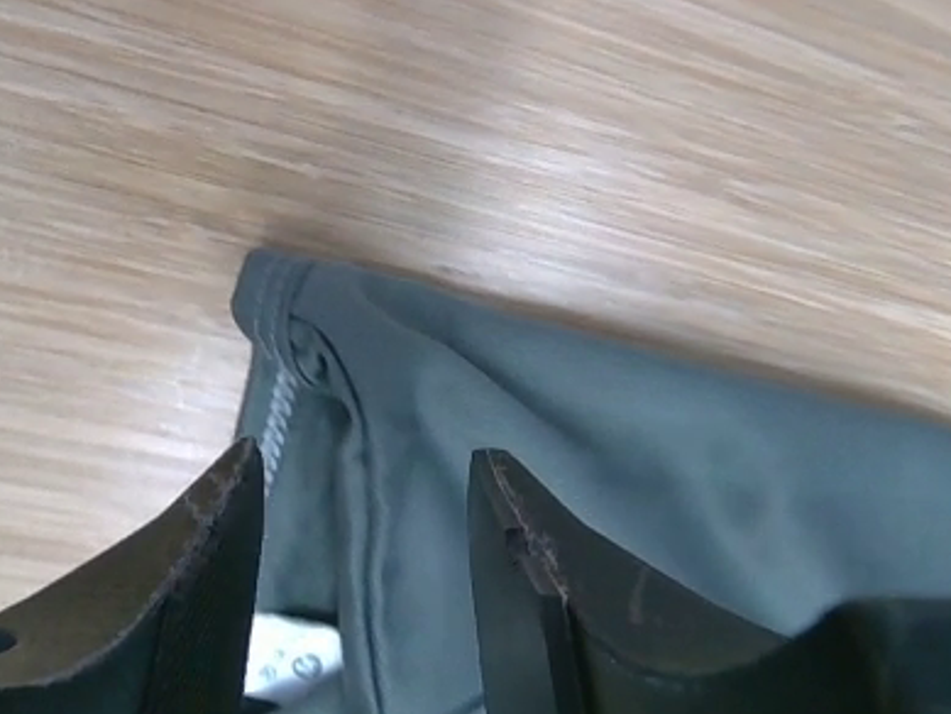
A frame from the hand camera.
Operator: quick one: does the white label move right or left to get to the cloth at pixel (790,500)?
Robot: Right.
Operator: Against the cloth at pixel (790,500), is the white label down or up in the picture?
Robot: Down.
